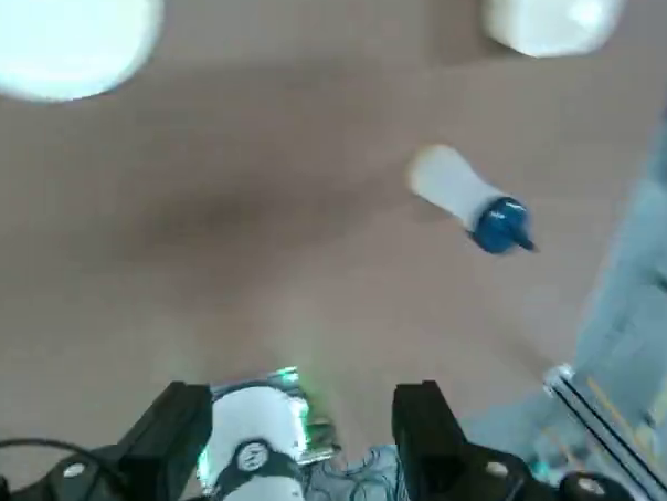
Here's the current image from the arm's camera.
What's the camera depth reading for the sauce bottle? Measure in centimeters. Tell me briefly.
Maybe 48.0 centimeters.
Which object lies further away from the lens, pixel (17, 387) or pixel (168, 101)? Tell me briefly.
Probably pixel (17, 387).
